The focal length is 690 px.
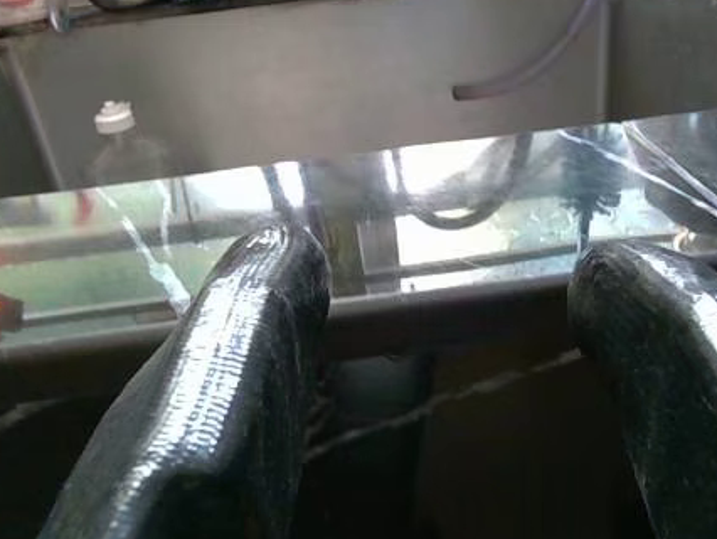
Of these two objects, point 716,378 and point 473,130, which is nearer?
point 716,378

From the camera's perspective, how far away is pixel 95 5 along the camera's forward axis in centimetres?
56.4

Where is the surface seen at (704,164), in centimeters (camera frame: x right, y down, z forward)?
(9.3, -2.8, 17.5)

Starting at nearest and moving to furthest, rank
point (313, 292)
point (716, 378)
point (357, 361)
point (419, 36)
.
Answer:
point (716, 378)
point (313, 292)
point (357, 361)
point (419, 36)

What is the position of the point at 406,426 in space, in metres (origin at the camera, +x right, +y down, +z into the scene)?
(0.010, 0.032, 0.144)

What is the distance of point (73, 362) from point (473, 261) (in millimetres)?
82

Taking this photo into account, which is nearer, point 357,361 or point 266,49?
point 357,361

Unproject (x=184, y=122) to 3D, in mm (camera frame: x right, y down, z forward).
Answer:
(-151, -129, 600)

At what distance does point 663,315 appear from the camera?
7.4cm

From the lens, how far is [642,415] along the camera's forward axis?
78 millimetres

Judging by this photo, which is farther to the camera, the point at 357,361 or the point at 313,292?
the point at 357,361

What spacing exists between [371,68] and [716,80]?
0.280 meters

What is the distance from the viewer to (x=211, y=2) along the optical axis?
55.4cm

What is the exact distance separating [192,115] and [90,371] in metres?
0.490

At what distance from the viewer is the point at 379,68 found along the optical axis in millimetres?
577

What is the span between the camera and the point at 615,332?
0.087m

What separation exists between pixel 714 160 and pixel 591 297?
0.104 metres

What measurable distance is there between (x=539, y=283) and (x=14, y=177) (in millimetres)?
536

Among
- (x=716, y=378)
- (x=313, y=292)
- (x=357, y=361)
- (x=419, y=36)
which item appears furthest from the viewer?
(x=419, y=36)

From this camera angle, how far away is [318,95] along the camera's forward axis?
589 millimetres

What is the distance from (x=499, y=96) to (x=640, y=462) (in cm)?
54.5

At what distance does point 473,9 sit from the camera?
0.551m

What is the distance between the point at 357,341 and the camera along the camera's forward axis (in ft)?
0.440
